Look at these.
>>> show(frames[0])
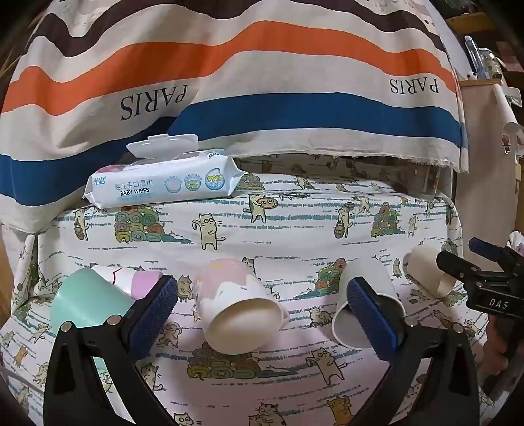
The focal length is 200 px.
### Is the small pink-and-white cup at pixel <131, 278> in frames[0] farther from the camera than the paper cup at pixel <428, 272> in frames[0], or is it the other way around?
The paper cup is the farther one.

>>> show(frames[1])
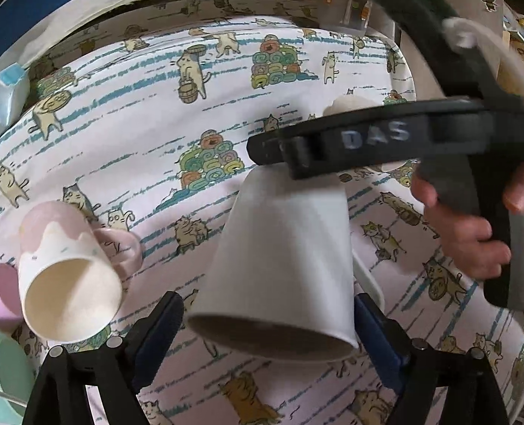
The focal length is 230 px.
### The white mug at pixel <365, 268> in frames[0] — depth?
Somewhere near 23.1 cm.

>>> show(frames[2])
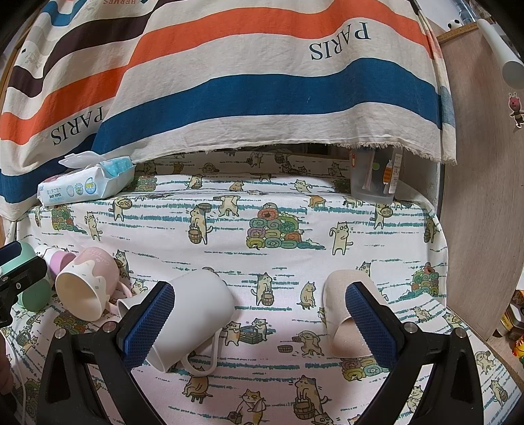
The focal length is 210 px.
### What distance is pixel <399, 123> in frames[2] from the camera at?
About 19.0 cm.

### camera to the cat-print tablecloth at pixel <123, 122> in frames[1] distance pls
Looks like 16.7 cm.

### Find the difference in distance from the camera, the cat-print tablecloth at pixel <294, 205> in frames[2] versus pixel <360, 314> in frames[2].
Looks like 18.6 cm.

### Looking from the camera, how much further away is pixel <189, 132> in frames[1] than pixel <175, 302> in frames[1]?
Estimated 12.1 cm.

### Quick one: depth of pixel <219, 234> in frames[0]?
Somewhere near 26.0 cm.

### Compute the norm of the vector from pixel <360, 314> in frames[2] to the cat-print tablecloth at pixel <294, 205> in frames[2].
That's roughly 19.6 cm.

